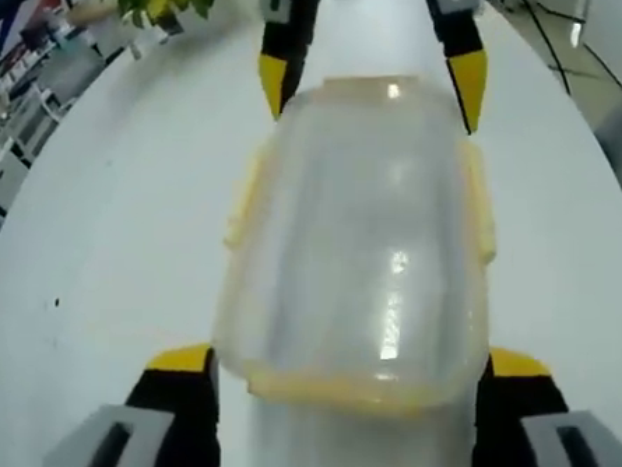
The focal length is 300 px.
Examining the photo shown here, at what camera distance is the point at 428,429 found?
128mm

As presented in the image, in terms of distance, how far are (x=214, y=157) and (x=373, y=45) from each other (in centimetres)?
24.9

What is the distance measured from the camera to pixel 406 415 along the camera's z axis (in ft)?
0.45

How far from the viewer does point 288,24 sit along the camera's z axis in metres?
0.14

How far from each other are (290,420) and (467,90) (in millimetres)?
211

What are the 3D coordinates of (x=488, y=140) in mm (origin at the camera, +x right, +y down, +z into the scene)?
(149, -78, 208)

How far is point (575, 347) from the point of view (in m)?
0.12

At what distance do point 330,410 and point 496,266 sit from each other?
136 mm

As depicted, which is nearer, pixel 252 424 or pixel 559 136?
pixel 252 424

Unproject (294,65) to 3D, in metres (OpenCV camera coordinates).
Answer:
(-0.013, -0.102, 0.159)

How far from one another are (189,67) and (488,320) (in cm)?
56.3

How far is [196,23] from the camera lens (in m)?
0.47

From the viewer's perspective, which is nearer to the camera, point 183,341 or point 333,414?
point 333,414

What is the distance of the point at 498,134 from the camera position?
0.682 ft

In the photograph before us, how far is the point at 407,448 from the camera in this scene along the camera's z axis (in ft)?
0.41

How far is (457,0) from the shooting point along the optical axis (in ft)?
0.32

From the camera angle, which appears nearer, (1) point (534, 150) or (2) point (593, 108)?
(1) point (534, 150)

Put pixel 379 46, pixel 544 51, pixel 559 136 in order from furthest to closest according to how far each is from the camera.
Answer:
pixel 544 51 > pixel 379 46 > pixel 559 136

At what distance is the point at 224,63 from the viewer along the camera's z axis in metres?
0.40

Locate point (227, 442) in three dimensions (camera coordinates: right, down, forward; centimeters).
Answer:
(-5.9, 13.6, 15.1)

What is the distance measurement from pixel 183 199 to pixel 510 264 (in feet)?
0.91

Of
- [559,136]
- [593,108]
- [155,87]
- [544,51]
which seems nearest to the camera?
[559,136]

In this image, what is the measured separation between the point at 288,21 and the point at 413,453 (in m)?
0.26
